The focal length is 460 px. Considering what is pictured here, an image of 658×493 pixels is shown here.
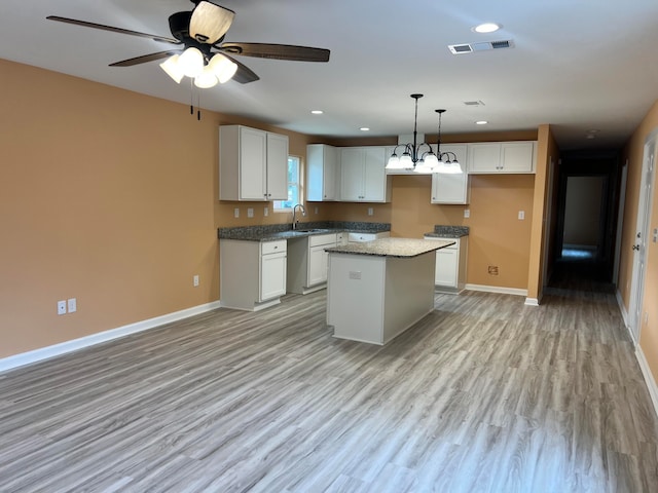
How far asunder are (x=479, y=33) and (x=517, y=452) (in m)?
2.38

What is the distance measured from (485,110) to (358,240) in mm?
3038

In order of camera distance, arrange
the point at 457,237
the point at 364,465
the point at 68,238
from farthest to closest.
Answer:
the point at 457,237 > the point at 68,238 > the point at 364,465

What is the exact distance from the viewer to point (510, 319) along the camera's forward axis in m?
5.39

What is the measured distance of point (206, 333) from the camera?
460 cm

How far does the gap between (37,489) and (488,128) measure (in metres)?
6.14

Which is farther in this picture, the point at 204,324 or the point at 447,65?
the point at 204,324

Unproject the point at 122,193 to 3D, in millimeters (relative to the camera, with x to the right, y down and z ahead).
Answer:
(-1949, -501, 4379)

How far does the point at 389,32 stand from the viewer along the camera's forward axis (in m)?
2.72

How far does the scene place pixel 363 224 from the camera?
7898mm

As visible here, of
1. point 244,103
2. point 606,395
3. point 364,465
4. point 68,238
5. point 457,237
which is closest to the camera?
point 364,465

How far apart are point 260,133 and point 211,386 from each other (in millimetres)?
3471

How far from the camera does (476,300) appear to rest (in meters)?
6.39

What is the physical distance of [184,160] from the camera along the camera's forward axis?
16.6ft

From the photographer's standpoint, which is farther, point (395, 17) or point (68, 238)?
point (68, 238)

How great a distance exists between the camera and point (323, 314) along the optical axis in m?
5.40

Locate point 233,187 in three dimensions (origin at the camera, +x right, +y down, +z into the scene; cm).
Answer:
(-113, -70, 552)

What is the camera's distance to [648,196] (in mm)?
4492

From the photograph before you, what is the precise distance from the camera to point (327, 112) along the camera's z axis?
5.35 m

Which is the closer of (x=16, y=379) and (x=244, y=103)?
(x=16, y=379)

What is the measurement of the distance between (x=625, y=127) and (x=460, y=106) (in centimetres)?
259

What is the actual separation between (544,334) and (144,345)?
397 cm

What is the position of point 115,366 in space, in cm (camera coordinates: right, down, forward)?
(-169, 95, 368)
